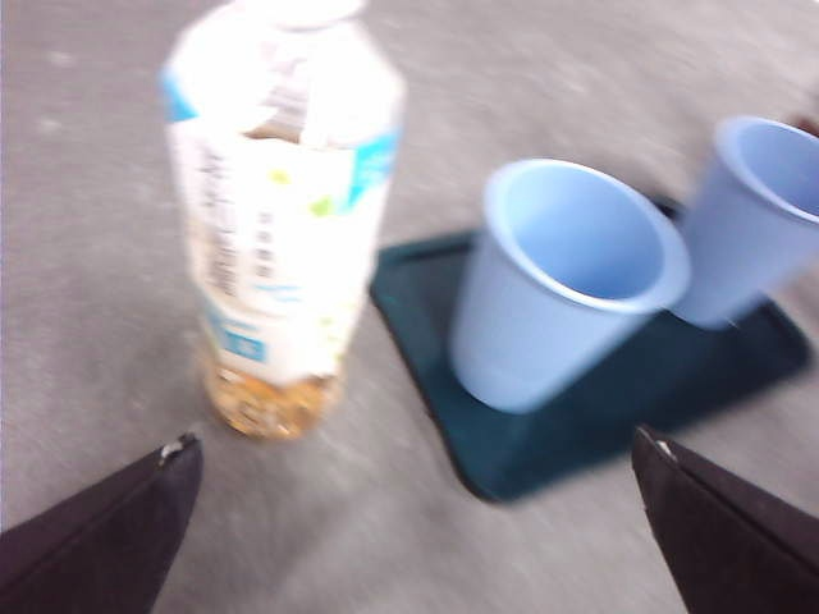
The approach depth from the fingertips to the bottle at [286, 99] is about 5 centimetres.
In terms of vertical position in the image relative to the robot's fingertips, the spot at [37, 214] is further up.
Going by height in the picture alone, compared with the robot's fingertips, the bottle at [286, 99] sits higher.
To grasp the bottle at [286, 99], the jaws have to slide left.
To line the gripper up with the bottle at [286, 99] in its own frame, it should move 4 centimetres left and 7 centimetres up.
